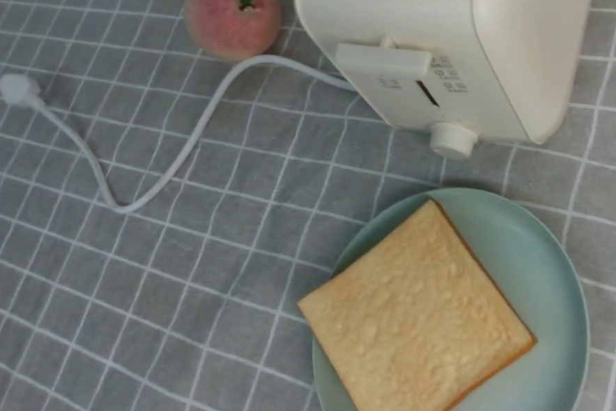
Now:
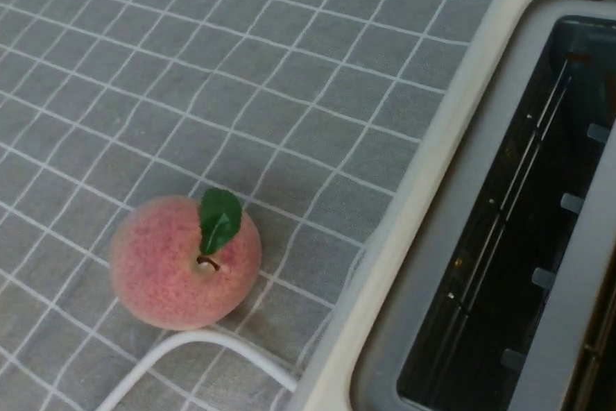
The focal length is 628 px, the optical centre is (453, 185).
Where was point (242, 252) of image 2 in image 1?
[269, 1]
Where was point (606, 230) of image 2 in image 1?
out of view
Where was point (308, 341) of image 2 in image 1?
[324, 53]
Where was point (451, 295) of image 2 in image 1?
out of view
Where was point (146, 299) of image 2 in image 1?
[213, 32]
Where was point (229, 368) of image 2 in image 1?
[276, 82]
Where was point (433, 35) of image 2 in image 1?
out of view
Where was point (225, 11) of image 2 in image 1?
out of view
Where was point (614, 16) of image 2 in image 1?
out of view
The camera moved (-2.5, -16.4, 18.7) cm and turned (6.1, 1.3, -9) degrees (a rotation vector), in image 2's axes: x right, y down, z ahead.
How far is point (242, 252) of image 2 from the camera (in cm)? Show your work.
In image 1: (269, 1)
Lens distortion: small
Corrected for the turn = (269, 1) rotated by (-6.1, -1.3, 9) degrees = (284, 44)
Disparity in y = 44 − 252 = -208 px
Pixels from centre = 44 − 185 = -141 px
Depth = (focal length × move down − pixels from centre × move ahead) / disparity = (628 × (-16.4) − (-141) × 18.7) / (-208) = (-10299.2 − (-2636.7)) / (-208) = -7662.5 / (-208) = 36.8 cm
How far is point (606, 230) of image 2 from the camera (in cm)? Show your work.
In image 1: out of view, so can't triangulate
Depth by eye ≈ 17.6 cm
